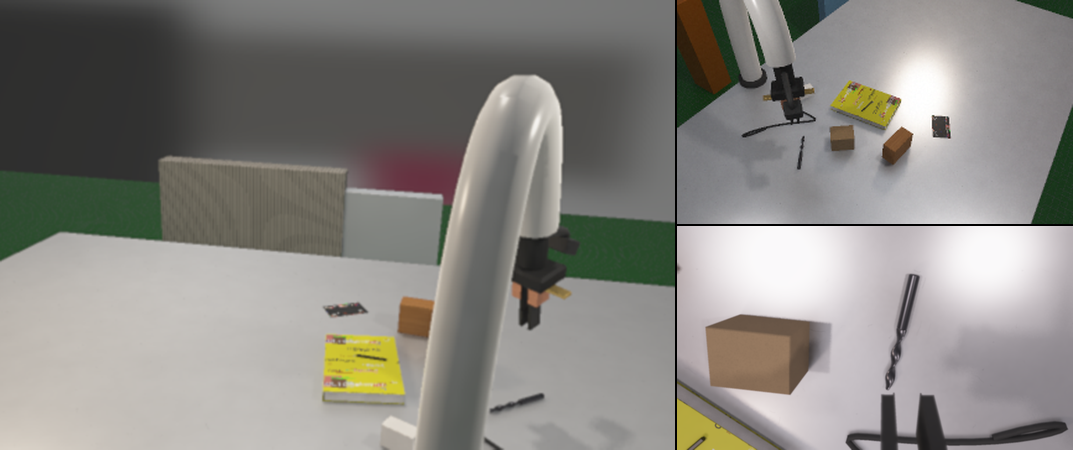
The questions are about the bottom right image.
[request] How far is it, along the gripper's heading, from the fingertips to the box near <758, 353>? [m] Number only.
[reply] 0.089
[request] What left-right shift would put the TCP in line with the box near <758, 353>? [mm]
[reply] left 104
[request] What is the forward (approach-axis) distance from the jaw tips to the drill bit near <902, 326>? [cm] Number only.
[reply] 12.8
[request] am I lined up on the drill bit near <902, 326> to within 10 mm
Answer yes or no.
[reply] No.
